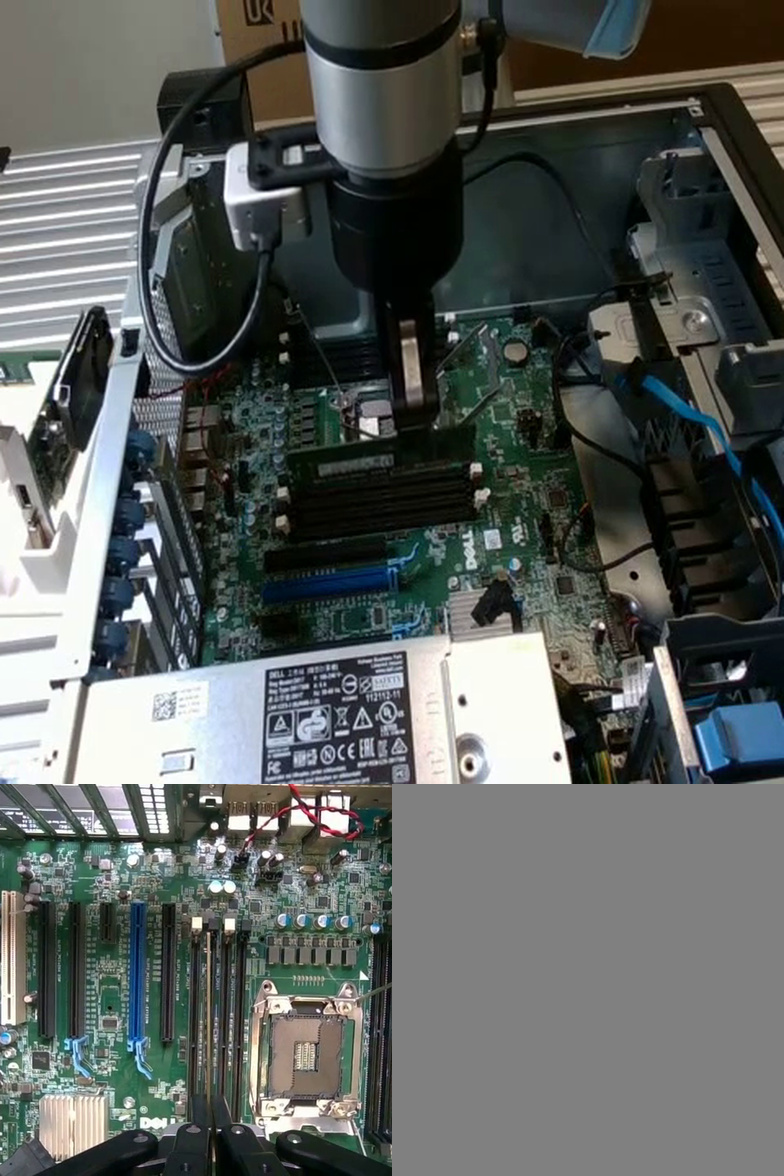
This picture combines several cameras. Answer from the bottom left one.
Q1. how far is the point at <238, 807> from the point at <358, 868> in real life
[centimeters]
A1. I'd say 9.3 centimeters.

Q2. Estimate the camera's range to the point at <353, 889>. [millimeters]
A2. Estimated at 223 millimeters.

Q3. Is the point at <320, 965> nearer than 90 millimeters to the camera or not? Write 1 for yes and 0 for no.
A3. 0

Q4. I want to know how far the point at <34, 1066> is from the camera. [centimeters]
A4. Looks like 21.7 centimeters.

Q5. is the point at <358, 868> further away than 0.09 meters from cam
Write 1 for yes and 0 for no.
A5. 1

